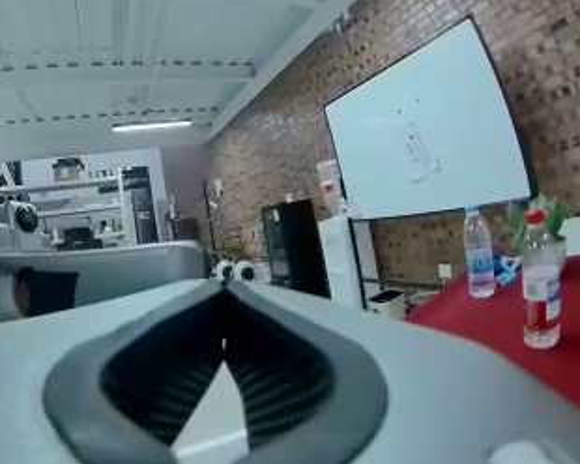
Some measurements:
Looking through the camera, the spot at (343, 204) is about 2.10 metres away.
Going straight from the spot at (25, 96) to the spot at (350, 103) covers 3.98 metres.
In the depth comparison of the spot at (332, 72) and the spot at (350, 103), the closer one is the spot at (350, 103).
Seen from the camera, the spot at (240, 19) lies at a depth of 2.30 metres.
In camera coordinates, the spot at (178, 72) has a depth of 2.86 metres.
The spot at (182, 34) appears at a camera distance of 2.27 metres.
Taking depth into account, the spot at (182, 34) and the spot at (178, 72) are 0.66 metres apart.
